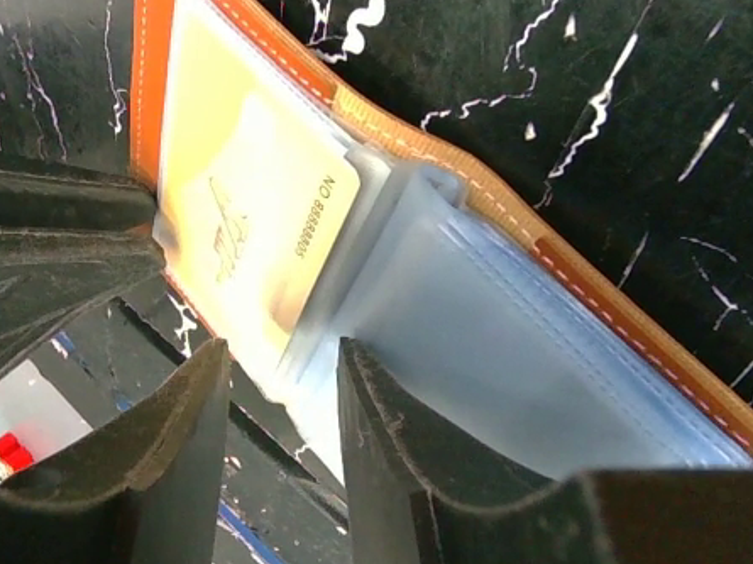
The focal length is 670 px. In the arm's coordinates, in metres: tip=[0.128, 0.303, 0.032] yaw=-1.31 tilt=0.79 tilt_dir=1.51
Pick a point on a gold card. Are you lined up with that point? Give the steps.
Gold card: pixel (258, 180)
Going straight down, the gripper lands at: (308, 338)
Error right in the picture ≈ -0.014 m
Error up in the picture ≈ 0.036 m
Picture right, in the arm's axes = (cos(yaw), sin(yaw)) = (cos(-1.31), sin(-1.31)) = (0.258, -0.966)
Picture up, in the arm's axes = (-sin(yaw), cos(yaw)) = (0.966, 0.258)
Move = error right × picture right + error up × picture up = -0.014 × (0.258, -0.966) + 0.036 × (0.966, 0.258) = (0.031, 0.023) m
Target = tip + move = (0.128, 0.303) + (0.031, 0.023) = (0.159, 0.326) m
Distance to move = √(0.031² + 0.023²) = 0.039 m
Lined up (within 0.02 m)? 0.039 ≥ 0.02, so no
